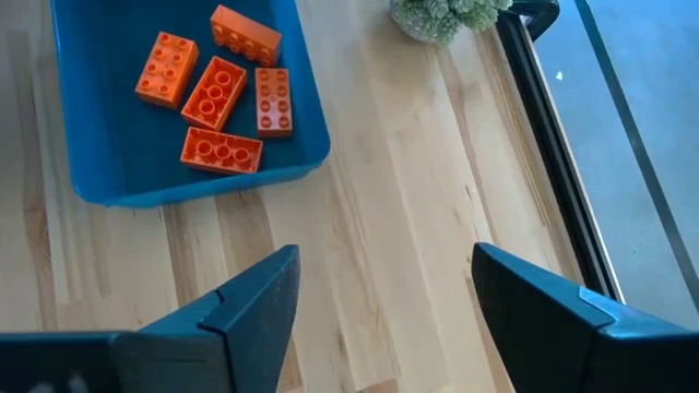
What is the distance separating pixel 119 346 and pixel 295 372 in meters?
0.312

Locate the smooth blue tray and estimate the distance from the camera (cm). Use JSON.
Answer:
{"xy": [89, 142], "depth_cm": 27.2}

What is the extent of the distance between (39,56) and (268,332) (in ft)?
1.300

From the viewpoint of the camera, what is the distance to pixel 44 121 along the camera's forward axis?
12.19 inches

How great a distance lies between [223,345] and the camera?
2.27 inches

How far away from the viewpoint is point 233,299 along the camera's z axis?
70mm

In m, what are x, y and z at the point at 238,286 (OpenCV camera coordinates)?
(-0.025, 0.019, 0.076)

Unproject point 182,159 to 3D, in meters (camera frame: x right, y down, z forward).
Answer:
(-0.151, -0.032, 0.308)

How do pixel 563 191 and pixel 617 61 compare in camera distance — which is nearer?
pixel 563 191

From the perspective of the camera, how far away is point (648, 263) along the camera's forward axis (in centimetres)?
149.5

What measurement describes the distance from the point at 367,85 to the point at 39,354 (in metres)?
0.383

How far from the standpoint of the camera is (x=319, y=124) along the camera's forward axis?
0.309 m

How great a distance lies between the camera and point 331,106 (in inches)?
14.75

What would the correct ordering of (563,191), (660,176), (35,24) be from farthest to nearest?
(660,176), (563,191), (35,24)

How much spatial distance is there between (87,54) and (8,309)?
8.60 inches

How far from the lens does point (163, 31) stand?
1.147 feet

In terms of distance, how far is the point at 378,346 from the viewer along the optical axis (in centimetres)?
33.4

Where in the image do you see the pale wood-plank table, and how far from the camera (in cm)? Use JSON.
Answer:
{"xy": [415, 187], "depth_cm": 37.7}

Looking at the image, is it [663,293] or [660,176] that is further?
[660,176]
